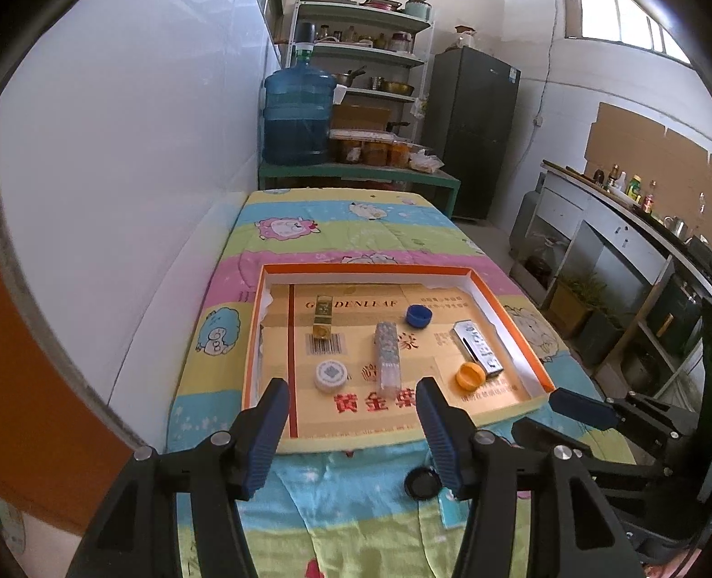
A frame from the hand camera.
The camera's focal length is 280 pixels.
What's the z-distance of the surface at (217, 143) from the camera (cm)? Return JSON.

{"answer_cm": 37.7}

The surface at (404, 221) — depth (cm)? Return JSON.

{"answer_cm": 60.1}

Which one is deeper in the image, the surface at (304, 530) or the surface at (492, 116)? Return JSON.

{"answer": "surface at (492, 116)"}

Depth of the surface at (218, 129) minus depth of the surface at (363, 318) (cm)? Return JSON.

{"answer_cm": 5.5}

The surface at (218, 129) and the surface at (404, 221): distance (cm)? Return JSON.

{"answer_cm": 42.4}

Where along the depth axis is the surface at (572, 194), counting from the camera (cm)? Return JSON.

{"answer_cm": 101.0}

